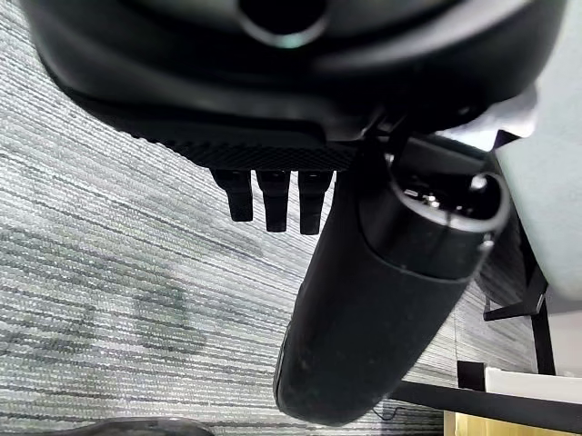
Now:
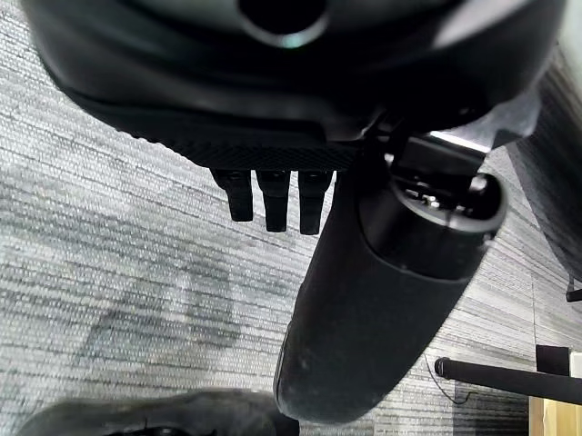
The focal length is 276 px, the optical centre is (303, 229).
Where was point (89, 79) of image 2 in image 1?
on the gripper
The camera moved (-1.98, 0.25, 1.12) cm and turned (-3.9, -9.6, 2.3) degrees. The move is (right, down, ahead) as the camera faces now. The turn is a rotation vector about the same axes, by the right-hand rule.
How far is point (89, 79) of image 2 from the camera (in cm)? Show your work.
Same point in image 1: it moves with the camera, so can't triangulate
Depth ≈ 4.8 cm
